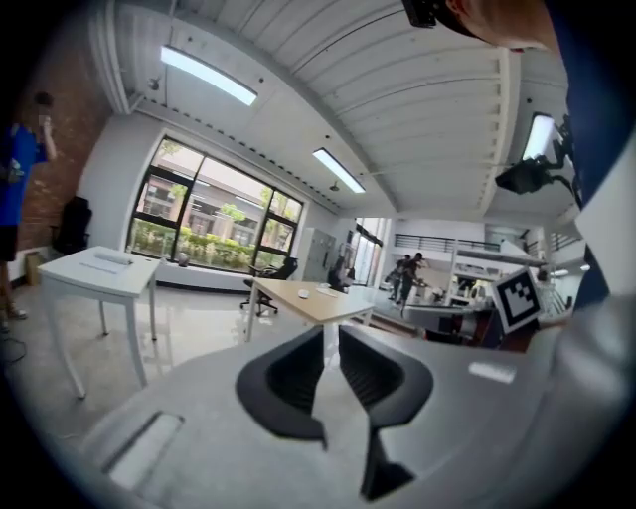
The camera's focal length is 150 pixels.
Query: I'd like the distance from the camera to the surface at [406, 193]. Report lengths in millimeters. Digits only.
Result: 2706
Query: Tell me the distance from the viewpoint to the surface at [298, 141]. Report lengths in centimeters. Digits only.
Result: 202.1
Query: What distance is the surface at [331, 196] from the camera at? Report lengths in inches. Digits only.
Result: 150.1
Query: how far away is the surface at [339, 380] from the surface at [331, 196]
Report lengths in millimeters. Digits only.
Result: 3781
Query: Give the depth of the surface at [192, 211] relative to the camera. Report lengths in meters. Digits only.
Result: 2.166
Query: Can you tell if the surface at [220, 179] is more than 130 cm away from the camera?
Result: Yes
